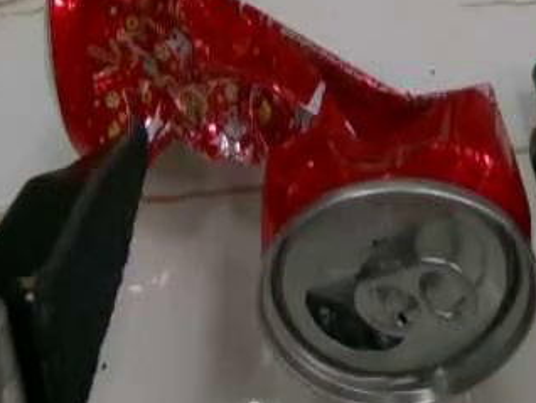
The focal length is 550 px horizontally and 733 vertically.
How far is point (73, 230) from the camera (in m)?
0.090
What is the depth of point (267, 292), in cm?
11.2
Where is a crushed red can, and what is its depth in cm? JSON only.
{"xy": [396, 209], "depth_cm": 10.1}
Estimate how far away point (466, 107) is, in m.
0.111
